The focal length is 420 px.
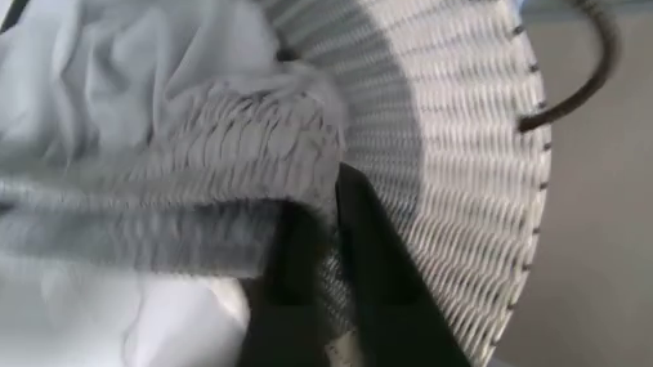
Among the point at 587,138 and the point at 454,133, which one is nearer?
the point at 454,133

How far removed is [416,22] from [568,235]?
644 mm

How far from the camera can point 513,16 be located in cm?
35.3

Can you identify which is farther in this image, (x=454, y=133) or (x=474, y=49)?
(x=454, y=133)

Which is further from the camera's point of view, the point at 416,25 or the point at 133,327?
the point at 133,327

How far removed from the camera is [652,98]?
0.85 meters

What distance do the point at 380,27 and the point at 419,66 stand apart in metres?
0.06

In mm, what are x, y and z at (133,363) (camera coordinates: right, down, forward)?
(-296, 276, 609)

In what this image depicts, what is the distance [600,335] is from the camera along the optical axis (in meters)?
0.78

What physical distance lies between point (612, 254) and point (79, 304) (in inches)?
35.84

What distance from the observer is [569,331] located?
0.81 meters

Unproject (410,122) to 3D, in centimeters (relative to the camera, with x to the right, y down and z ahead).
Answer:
(10.0, -7.3, 51.5)

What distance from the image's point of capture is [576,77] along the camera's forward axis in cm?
94.8

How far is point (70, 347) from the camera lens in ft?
1.81

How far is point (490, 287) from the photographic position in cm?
44.6

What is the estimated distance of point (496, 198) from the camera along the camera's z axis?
0.46 meters

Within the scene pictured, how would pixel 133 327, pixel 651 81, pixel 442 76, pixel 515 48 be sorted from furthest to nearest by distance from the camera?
pixel 651 81 > pixel 133 327 > pixel 442 76 > pixel 515 48

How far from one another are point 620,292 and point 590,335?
0.303ft

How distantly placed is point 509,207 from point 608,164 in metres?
0.55

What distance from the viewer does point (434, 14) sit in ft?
1.30

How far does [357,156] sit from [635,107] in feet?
2.09

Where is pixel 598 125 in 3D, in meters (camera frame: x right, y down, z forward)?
(0.553, -0.118, 0.894)

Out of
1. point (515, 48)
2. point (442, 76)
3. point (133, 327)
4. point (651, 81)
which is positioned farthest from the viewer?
point (651, 81)
